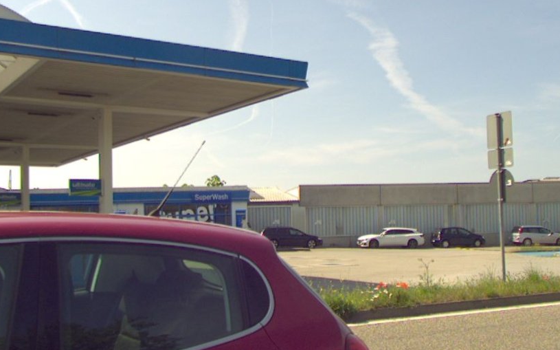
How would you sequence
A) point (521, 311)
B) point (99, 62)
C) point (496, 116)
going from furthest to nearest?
1. point (99, 62)
2. point (496, 116)
3. point (521, 311)

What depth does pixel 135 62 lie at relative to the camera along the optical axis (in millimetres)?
15190

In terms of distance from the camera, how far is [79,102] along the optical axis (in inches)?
750

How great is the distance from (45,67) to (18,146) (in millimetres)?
13282

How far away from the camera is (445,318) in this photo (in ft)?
30.5

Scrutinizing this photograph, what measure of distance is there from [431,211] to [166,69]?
39.7 m

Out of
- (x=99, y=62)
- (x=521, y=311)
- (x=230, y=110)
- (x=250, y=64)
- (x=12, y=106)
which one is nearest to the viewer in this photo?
(x=521, y=311)

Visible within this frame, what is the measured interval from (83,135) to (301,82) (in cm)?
1101

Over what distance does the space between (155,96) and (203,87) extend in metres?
1.77

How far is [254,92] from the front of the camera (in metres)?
19.1

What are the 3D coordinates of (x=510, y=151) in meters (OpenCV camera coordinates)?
(4.00, -0.39, 12.42)

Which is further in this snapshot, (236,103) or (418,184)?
(418,184)

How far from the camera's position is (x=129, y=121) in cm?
2277

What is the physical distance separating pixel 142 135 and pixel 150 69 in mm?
10376

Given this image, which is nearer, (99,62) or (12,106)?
(99,62)

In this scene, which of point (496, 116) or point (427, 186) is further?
point (427, 186)

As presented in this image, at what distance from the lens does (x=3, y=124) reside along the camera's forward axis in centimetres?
2231

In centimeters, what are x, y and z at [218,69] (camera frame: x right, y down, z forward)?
(-151, -243, 1652)

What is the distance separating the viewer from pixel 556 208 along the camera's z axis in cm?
5433

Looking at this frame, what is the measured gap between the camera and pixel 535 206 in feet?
177

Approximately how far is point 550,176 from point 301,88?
52762 millimetres

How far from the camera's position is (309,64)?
18.2m

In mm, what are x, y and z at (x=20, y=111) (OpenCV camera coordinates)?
(-7779, -1852, 19824)
